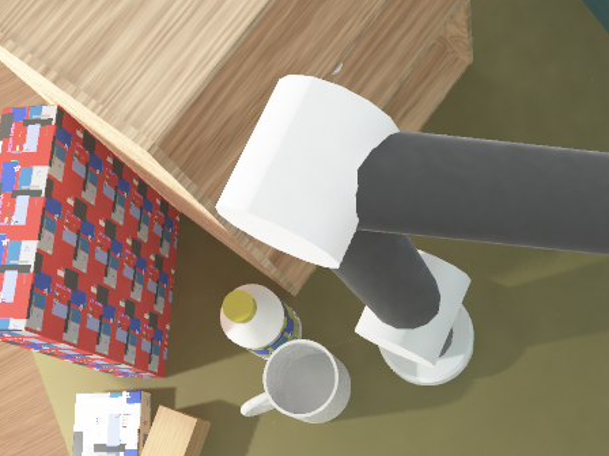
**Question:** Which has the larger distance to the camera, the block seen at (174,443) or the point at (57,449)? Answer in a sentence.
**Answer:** It's the point at (57,449).

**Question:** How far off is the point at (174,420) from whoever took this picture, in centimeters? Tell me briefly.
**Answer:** 87.4 centimetres from the camera.

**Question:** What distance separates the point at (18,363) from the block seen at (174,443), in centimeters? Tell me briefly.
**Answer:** About 92.8 centimetres.

